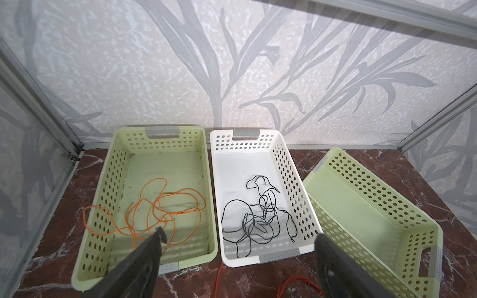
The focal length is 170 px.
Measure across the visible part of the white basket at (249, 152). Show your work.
Real size: about 30.2 cm
Edge pixels: (260, 129), (273, 260)
Apparent size = sqrt((273 - 260)^2 + (260 - 129)^2) = 132 px
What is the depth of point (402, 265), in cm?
39.8
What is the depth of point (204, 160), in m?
0.424
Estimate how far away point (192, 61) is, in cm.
36.2
